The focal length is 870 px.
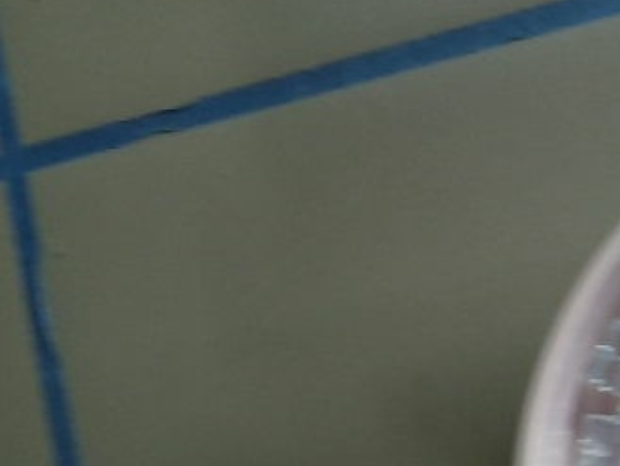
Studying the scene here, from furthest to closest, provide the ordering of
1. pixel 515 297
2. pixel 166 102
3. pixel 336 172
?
pixel 166 102 → pixel 336 172 → pixel 515 297

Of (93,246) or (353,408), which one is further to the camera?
(93,246)

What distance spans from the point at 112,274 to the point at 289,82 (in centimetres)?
9.5

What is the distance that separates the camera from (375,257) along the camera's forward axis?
303mm

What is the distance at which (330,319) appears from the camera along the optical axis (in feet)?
1.001

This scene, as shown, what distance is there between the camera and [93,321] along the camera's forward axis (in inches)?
13.02

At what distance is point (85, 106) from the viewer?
1.121 feet

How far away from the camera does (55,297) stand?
1.103ft

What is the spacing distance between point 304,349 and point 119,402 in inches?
2.83

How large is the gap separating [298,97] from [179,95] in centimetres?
4.5

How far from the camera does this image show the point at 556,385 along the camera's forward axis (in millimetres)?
194

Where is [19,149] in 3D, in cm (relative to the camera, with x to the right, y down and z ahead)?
(-10.8, -3.0, 34.7)

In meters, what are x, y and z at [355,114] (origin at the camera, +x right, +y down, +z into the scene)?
(0.016, -0.042, 0.311)

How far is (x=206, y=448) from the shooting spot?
0.312m

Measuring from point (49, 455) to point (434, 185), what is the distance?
0.172 meters

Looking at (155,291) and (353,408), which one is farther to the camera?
(155,291)

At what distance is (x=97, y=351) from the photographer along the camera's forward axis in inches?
12.95

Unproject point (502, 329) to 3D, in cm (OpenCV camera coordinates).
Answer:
(6.5, 3.2, 28.8)

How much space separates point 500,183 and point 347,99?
6.2 centimetres

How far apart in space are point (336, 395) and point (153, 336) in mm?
71

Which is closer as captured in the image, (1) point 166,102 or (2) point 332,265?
(2) point 332,265

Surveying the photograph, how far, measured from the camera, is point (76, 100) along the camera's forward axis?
13.51 inches

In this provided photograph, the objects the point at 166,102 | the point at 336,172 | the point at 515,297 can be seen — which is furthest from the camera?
the point at 166,102
